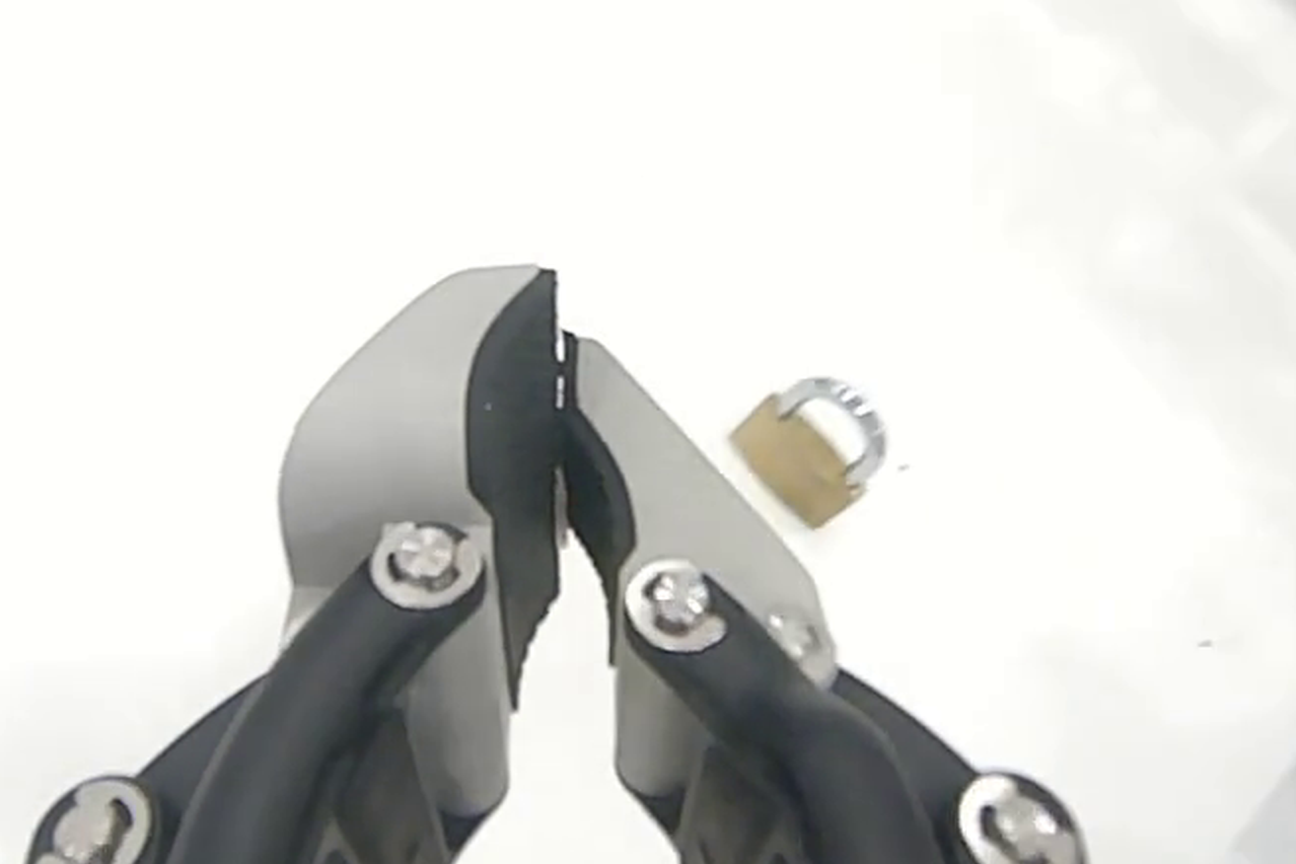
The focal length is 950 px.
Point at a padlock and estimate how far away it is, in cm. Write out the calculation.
Position in the image: (813, 454)
Opposite edges: (768, 395), (865, 491)
Size in pixels = √((865 - 768)² + (491 - 395)²) = 136 px
True size ≈ 4.3 cm
Distance from the camera = focal length × true size / size in pixels = 950 × 4.3 / 136 = 30.0 cm
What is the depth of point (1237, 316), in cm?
43.3
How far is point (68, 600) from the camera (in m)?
0.27
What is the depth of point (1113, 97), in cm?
48.6
